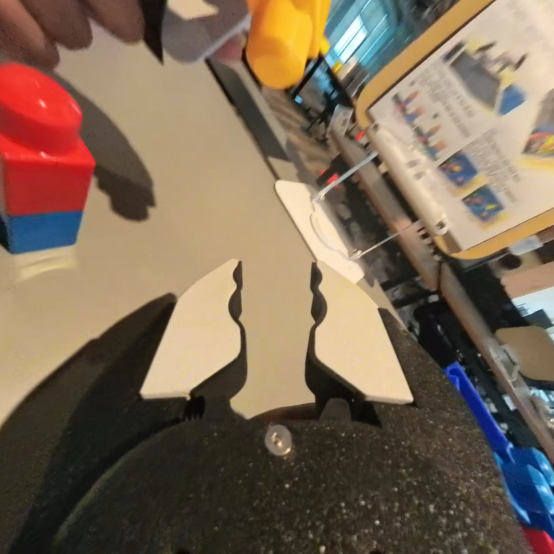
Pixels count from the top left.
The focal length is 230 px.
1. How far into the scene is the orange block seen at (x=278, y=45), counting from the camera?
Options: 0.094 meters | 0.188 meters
0.094 meters
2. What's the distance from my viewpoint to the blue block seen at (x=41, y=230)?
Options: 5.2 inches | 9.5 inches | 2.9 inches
5.2 inches
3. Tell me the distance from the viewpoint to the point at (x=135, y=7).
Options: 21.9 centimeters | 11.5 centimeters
11.5 centimeters
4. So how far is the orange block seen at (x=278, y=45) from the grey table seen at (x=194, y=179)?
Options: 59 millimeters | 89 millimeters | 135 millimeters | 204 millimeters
204 millimeters
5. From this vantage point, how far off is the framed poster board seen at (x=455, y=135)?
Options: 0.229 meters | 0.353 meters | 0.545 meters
0.353 meters
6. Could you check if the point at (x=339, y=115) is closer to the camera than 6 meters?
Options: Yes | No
Yes
